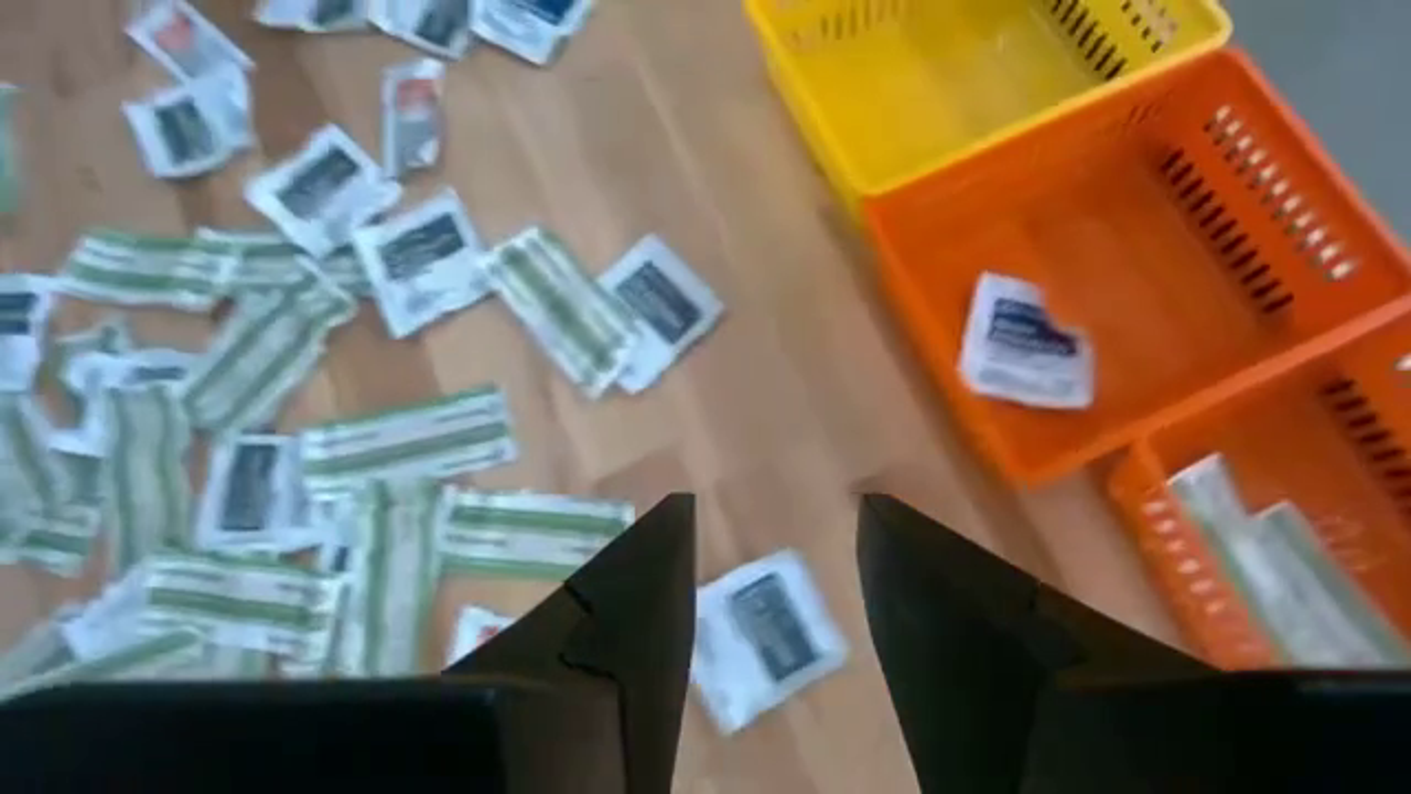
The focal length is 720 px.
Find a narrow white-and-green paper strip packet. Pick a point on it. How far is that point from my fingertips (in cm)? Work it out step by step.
Where the fingertips would meet: pixel (791, 519), depth ~ 10.9 cm
Narrow white-and-green paper strip packet: pixel (444, 437), depth ~ 29.7 cm
Ahead = object depth - fingertip depth = 29.7 - 10.9 = 18.8 cm
Right of the fingertips ~ -12.7 cm
Down from the fingertips ~ -0.2 cm
Straight-line distance = sqrt(ahead**2 + right**2 + down**2) = sqrt(18.8**2 + (-12.7)**2 + (-0.2)**2) = 22.7 cm
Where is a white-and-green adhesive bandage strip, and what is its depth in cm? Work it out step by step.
Location: (261, 356)
Edge pixels: (208, 429), (318, 275)
Size in pixels = sqrt((318 - 208)**2 + (429 - 275)**2) = 189 px
Real size ~ 8.0 cm
Depth = focal length * real size / size in pixels = 720 * 8.0 / 189 = 30.5 cm
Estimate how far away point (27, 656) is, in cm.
28.4
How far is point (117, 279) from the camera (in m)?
0.326
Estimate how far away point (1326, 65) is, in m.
0.309
